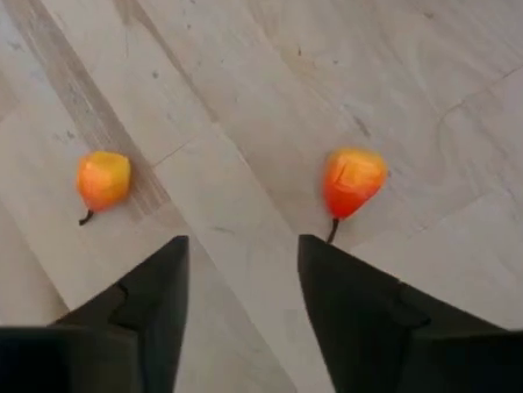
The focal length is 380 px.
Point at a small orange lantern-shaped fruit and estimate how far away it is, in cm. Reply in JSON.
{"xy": [105, 171], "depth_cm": 19.6}
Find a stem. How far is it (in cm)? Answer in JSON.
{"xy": [335, 222], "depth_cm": 20.2}
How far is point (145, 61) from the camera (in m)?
0.215
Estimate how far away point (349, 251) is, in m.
0.203
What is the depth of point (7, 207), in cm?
23.7
